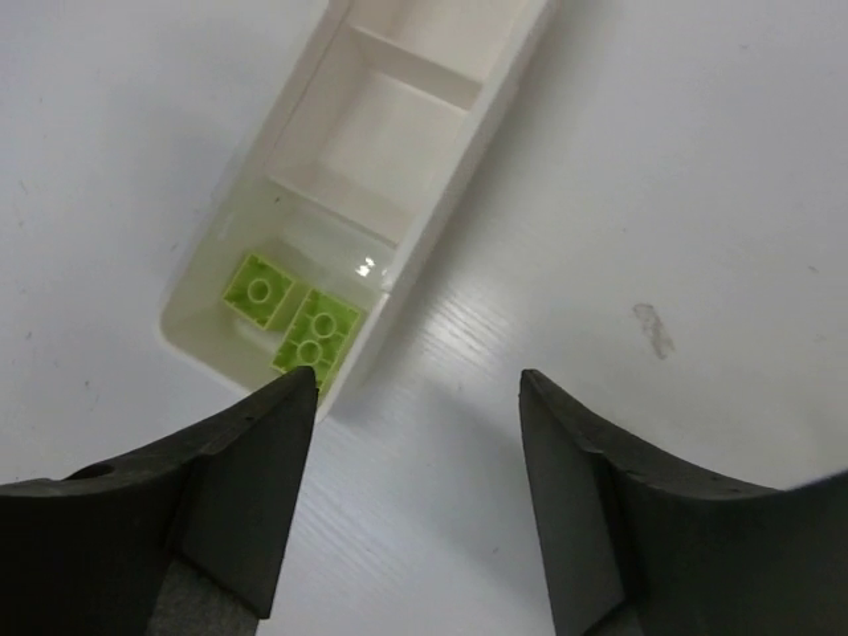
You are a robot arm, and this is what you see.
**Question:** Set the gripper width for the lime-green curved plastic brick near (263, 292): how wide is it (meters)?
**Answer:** Just about 0.038 meters.

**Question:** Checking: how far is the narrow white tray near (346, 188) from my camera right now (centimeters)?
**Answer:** I'd say 29.3 centimeters.

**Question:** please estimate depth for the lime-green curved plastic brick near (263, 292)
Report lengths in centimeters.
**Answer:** The camera is 28.1 centimeters from the lime-green curved plastic brick near (263, 292).

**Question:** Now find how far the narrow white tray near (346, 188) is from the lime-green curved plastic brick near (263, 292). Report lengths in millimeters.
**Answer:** About 74 millimeters apart.

